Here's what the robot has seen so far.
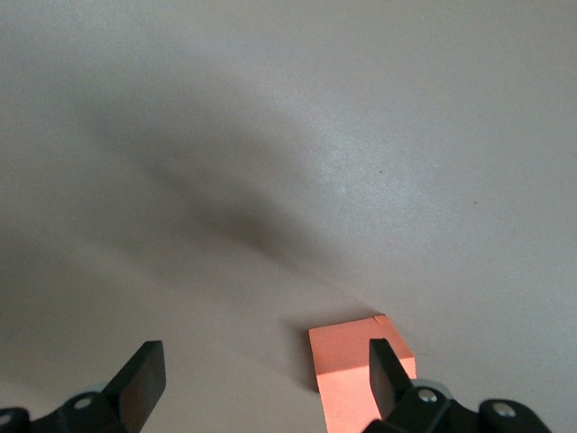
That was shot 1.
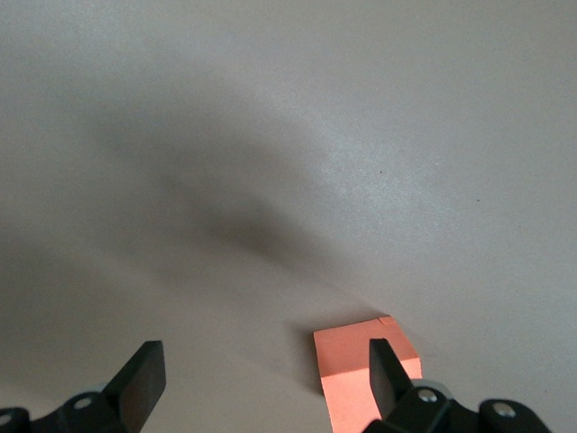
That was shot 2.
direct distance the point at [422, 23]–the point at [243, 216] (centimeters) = 17.9
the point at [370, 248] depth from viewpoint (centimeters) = 25.8
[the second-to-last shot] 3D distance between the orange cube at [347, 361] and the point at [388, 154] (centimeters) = 14.2
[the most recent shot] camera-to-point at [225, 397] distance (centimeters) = 27.9
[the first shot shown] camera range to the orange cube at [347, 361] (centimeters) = 22.2
